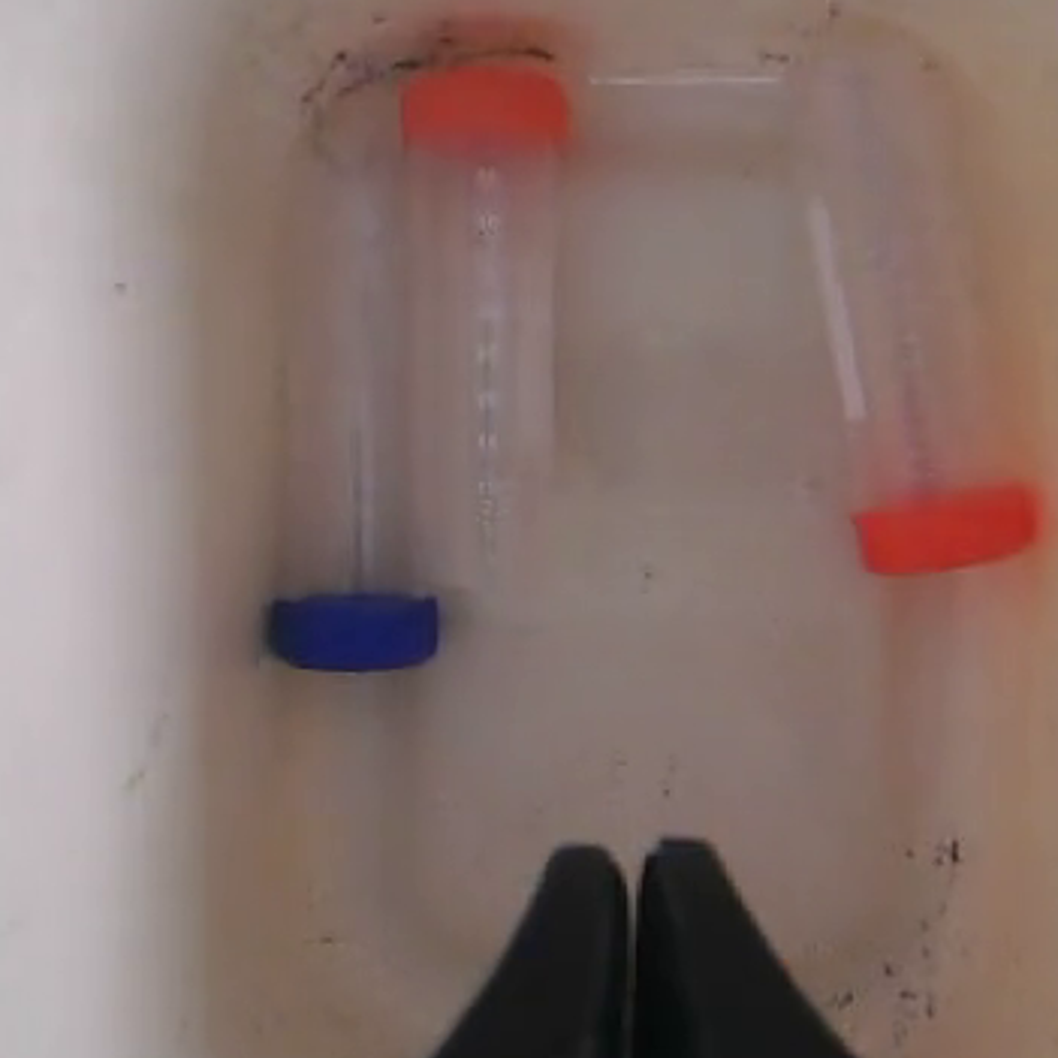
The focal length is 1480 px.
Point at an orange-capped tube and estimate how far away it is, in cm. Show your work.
Position in the image: (480, 113)
Endpoints: (485, 64), (485, 589)
Apparent span = 589 - 64 = 525 px
Actual span ~ 11.1 cm
Distance from the camera = focal length * actual span / apparent span = 1480 * 11.1 / 525 = 31.3 cm
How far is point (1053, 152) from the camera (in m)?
0.27
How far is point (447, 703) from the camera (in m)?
0.34
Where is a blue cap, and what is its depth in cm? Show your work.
Position in the image: (354, 634)
Endpoints: (263, 632), (438, 632)
Apparent span = 438 - 263 = 175 px
Actual span ~ 3.8 cm
Distance from the camera = focal length * actual span / apparent span = 1480 * 3.8 / 175 = 32.1 cm
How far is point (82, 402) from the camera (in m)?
0.24
